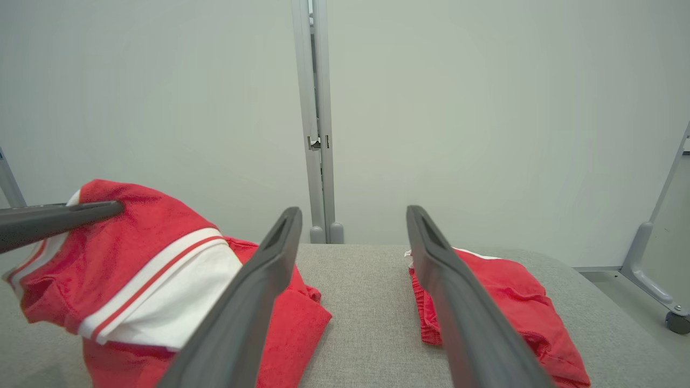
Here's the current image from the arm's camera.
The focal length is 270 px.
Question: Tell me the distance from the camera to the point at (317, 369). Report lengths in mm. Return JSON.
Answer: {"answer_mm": 236}

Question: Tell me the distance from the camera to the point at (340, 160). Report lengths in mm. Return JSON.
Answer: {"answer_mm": 704}

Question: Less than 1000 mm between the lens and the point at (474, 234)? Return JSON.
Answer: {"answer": true}

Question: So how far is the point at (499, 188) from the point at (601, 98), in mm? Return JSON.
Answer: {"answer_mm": 315}

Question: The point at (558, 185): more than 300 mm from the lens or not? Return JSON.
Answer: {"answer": true}

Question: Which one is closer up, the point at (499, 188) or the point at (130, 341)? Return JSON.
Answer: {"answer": "point at (130, 341)"}

